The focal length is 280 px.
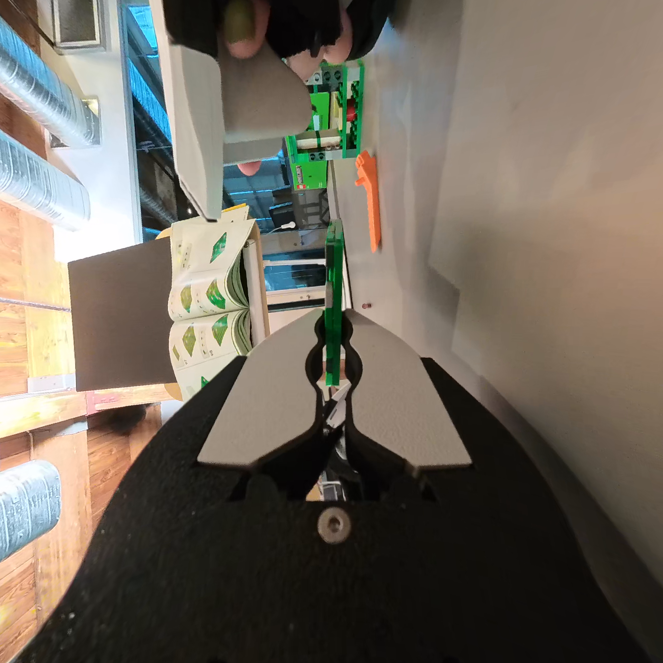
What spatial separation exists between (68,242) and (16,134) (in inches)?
44.95

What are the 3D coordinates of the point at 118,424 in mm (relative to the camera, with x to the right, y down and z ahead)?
(-2644, 1154, 3449)

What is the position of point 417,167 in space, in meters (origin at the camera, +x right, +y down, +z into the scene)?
(0.042, -0.080, 0.136)

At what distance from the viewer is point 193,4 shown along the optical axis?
0.087m

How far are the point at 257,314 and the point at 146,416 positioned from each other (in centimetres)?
420.2

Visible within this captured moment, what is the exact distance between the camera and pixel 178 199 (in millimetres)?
4917

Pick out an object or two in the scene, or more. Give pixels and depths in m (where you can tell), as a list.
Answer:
- partly built green lego model [330, 118]
- open instruction booklet [208, 297]: 0.458 m
- long orange brick separator [371, 201]: 0.214 m
- flat green lego plate [333, 287]: 0.106 m

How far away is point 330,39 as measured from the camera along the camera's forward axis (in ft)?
0.371

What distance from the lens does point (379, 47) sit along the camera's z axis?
0.171 m

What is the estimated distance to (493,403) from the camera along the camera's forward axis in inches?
3.75

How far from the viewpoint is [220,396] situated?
0.261 ft

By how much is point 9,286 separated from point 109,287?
3050 millimetres

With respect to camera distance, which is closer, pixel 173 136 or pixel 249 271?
pixel 173 136

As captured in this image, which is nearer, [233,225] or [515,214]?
[515,214]

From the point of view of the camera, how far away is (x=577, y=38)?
5.4 cm

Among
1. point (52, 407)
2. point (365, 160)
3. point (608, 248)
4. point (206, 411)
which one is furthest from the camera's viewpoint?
point (52, 407)

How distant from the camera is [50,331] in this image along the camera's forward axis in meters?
2.559

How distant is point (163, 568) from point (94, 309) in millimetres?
732
